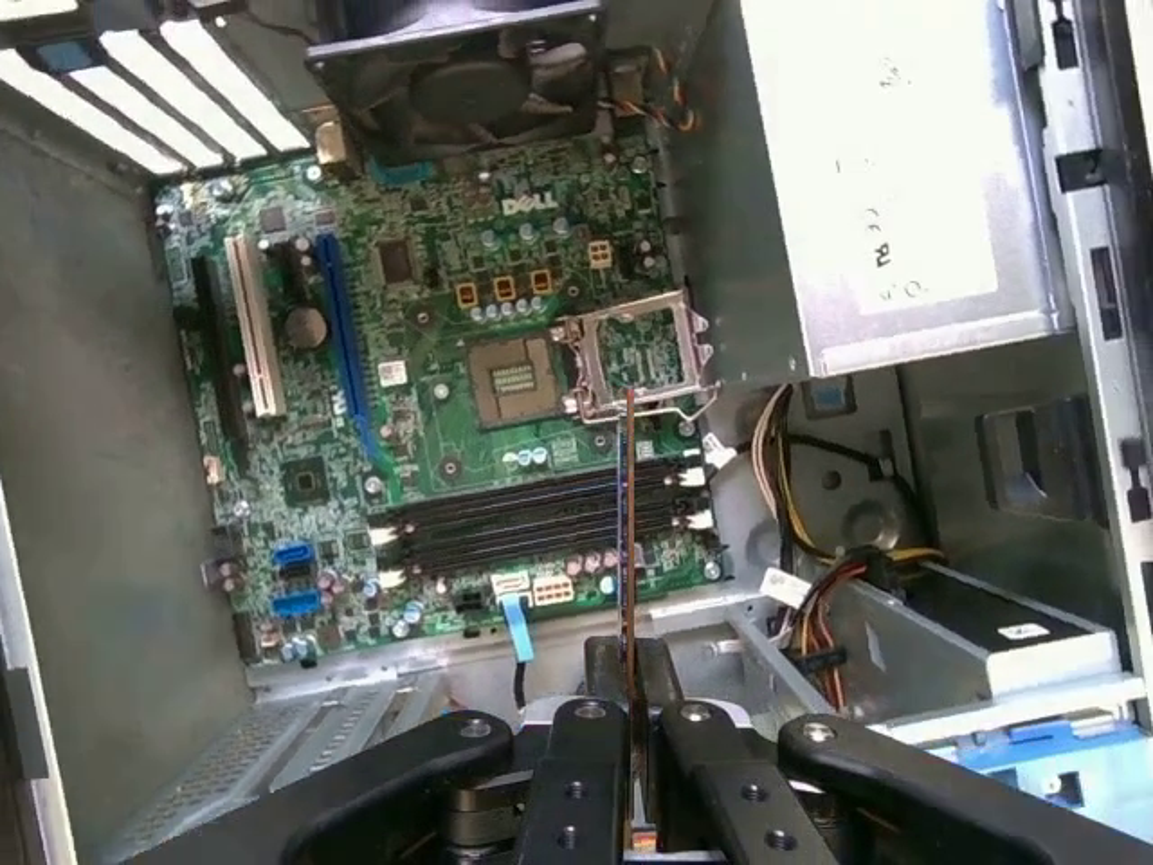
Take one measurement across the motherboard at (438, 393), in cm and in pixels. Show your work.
Physical span ≈ 24.8 cm
Endpoints: (199, 425), (706, 358)
Span in pixels = sqrt((706 - 199)^2 + (425 - 358)^2) = 511 px
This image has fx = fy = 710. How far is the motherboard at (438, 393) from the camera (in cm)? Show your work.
Depth = focal length * physical span / span in pixels = 710 * 24.8 / 511 = 34.5 cm
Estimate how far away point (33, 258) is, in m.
0.263
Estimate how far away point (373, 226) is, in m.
0.347
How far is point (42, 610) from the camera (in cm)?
23.5
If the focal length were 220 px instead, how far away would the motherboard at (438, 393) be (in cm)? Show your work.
Depth = focal length * physical span / span in pixels = 220 * 24.8 / 511 = 10.7 cm
